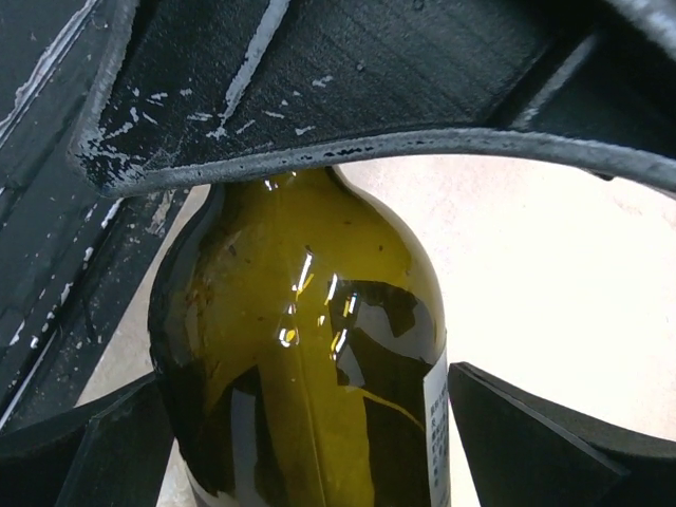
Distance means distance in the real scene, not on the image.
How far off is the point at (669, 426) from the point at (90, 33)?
42.0 cm

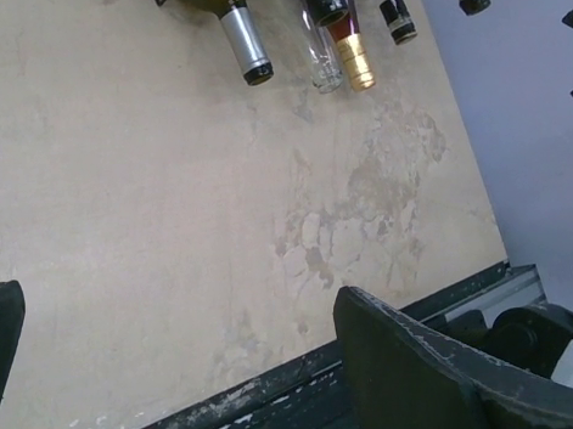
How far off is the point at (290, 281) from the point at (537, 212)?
50.3 cm

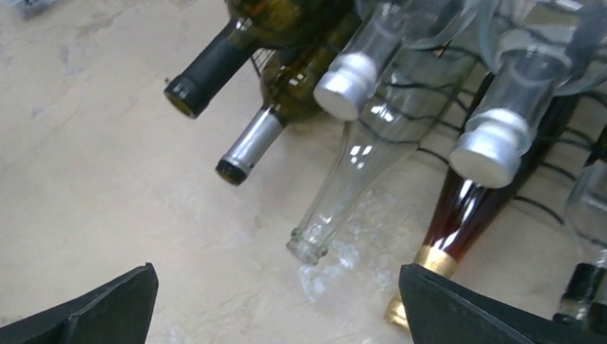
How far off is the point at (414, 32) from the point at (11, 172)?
47.9 cm

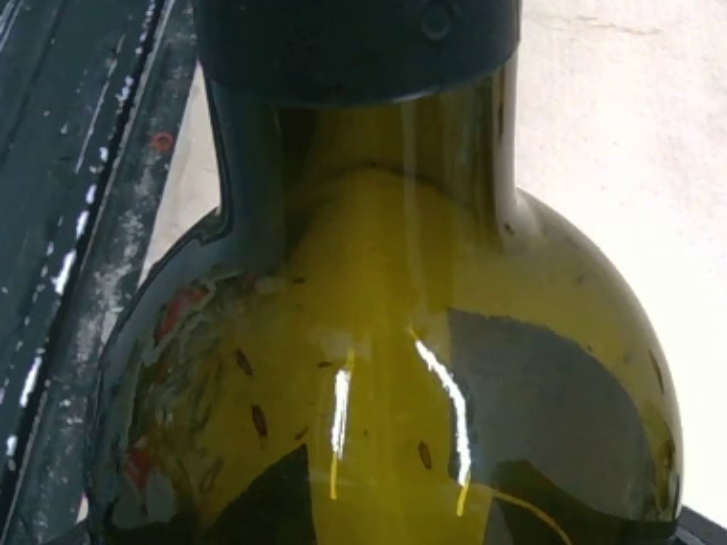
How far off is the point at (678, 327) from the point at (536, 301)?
26.3 cm

